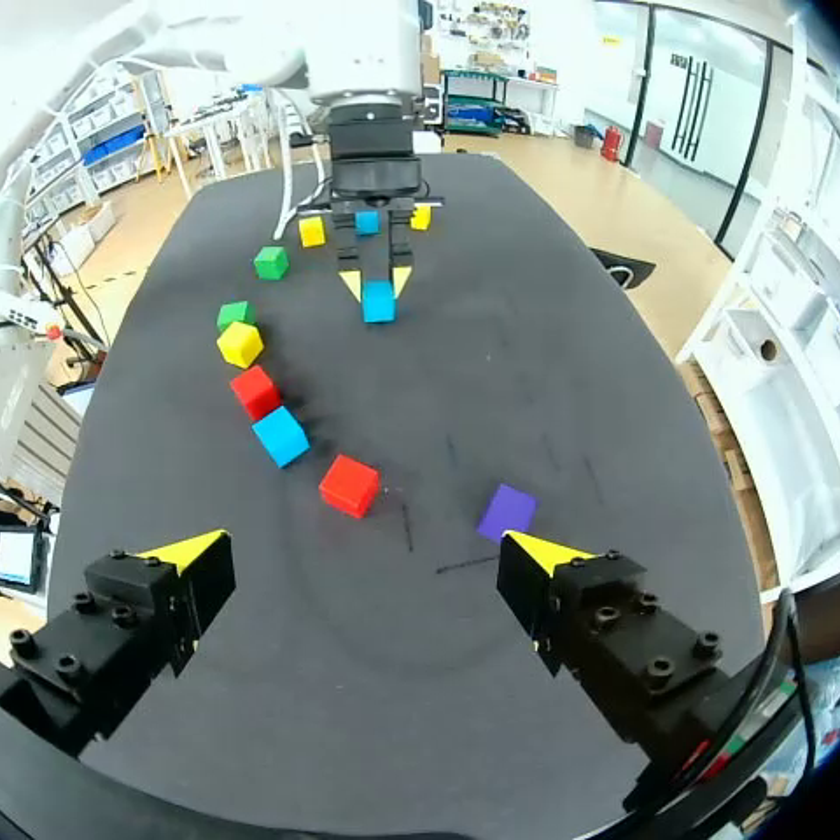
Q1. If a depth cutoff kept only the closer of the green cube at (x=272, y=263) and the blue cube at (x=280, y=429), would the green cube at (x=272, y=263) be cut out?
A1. yes

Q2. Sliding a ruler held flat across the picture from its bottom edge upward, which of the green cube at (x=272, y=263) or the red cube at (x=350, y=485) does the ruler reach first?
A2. the red cube

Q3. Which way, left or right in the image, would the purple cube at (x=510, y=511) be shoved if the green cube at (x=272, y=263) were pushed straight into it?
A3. right

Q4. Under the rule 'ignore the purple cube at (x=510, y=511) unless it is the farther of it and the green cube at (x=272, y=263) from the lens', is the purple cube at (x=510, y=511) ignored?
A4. yes

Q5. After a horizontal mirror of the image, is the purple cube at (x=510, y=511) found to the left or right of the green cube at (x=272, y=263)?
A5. left

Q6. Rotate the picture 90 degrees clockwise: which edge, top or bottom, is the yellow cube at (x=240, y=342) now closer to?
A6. top

